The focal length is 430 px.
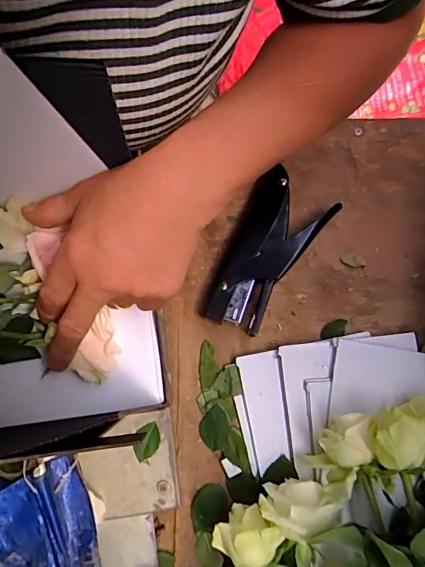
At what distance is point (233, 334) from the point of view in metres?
0.388

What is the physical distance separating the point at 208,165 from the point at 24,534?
0.920 feet

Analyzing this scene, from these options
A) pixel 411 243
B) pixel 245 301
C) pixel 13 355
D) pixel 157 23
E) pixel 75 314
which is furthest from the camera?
pixel 411 243

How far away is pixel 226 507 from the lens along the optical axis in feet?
1.170

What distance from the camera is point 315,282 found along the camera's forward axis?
40.1 cm

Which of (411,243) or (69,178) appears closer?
(69,178)

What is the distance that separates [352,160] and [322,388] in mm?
226

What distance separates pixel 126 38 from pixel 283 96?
0.379 ft

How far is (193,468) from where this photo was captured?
368 mm

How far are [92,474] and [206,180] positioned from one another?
0.805 feet

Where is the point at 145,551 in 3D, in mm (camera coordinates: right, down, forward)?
(-53, 209, 336)

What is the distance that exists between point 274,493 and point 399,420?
0.109 meters

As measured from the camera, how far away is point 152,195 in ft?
0.820

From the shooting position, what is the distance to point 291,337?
387mm

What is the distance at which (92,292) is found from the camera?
253mm

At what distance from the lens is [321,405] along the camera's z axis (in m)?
0.363

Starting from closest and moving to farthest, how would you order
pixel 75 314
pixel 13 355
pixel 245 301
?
1. pixel 75 314
2. pixel 13 355
3. pixel 245 301

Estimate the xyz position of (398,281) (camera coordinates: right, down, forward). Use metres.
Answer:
(0.175, -0.002, 0.406)

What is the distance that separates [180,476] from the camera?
0.367 meters

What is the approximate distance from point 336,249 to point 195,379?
17.6cm

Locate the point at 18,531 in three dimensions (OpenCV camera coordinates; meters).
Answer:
(-0.136, 0.174, 0.302)

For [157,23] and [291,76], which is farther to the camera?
[291,76]
